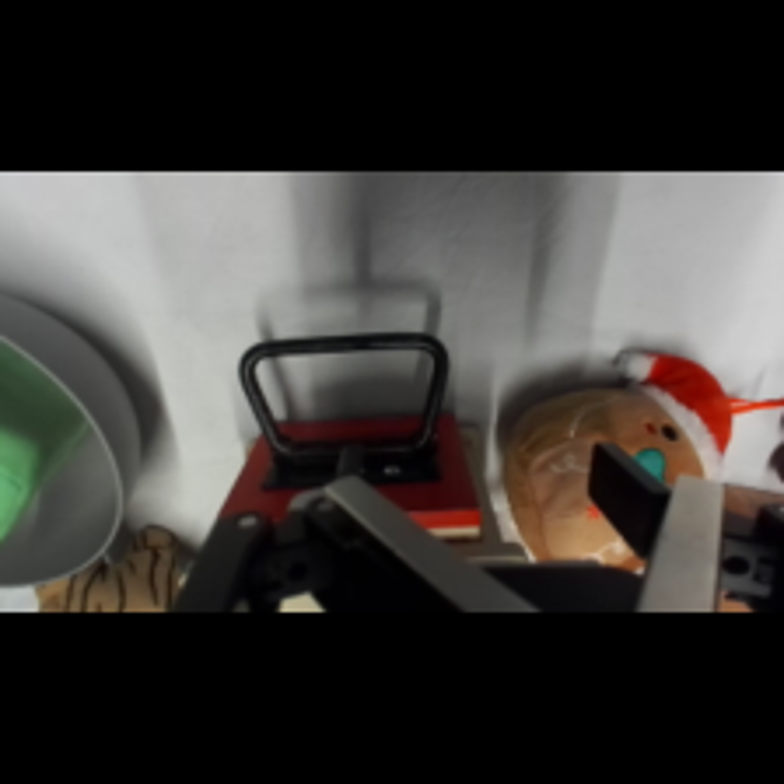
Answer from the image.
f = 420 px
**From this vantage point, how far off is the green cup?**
approx. 8.6 inches

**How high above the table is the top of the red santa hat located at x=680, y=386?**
approx. 2.2 inches

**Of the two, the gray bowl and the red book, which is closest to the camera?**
the red book

